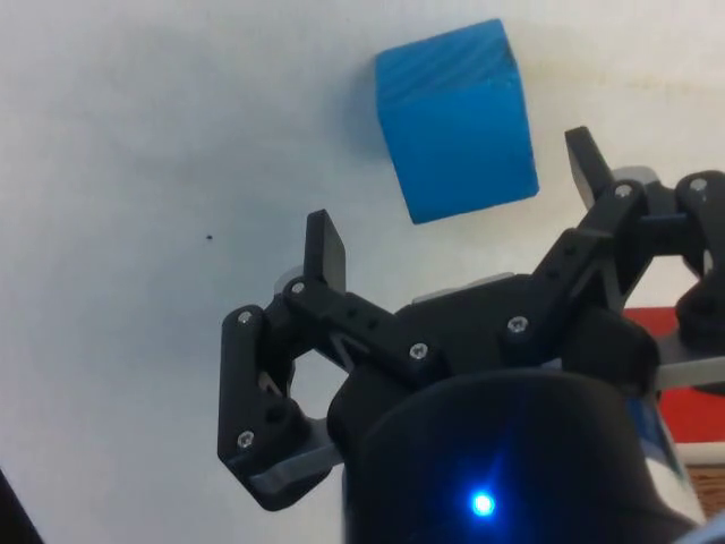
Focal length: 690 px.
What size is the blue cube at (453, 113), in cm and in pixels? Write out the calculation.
Physical size ≈ 6.7 cm
Edge pixels: (432, 37), (480, 207)
Size in the image = √((480 - 432)² + (207 - 37)²) = 177 px
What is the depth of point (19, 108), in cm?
28.9
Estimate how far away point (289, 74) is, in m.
0.275
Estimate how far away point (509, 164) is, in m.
0.239
